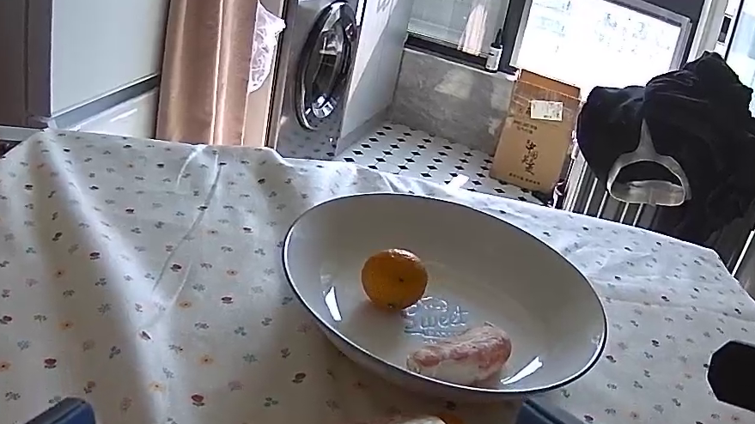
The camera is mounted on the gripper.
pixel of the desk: [109, 298]
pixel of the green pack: Not in frame.
